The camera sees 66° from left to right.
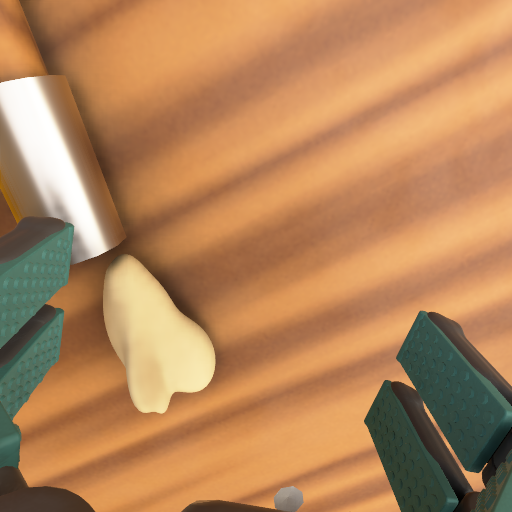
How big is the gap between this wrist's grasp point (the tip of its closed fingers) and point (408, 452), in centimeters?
6.4

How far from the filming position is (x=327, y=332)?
8.77 inches

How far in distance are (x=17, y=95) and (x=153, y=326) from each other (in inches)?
4.15

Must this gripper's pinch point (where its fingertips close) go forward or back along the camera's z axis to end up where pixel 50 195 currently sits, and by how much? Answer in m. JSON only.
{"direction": "forward", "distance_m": 0.019}

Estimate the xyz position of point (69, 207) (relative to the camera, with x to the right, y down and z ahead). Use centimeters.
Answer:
(-7.4, -1.9, 15.7)

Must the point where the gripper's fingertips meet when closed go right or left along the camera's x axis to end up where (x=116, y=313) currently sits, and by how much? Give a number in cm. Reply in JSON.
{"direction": "left", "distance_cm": 5.5}

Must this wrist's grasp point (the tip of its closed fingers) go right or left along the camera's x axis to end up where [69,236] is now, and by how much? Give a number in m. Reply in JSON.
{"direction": "left", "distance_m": 0.048}

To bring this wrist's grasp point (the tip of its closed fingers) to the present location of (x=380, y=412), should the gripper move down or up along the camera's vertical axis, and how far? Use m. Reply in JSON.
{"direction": "down", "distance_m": 0.029}

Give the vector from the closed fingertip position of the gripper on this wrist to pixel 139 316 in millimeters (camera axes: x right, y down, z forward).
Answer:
(-45, 1, 41)

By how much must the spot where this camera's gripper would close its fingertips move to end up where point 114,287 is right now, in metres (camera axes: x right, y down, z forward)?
(-0.056, -0.013, 0.039)

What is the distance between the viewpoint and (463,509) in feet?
0.327

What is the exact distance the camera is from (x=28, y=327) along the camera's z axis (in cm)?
11.4

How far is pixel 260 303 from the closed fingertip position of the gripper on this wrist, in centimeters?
8.1

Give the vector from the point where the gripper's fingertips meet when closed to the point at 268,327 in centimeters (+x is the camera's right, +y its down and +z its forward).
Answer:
(1.3, 1.4, 8.7)

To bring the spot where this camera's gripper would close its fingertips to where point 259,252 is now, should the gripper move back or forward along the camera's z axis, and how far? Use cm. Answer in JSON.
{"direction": "forward", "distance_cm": 6.9}

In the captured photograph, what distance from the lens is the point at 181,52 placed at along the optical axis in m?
0.165

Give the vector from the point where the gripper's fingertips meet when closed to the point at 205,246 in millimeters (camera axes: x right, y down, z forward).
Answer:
(-19, -31, 67)

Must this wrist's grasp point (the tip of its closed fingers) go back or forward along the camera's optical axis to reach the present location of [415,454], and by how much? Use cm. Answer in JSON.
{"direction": "back", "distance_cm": 1.8}
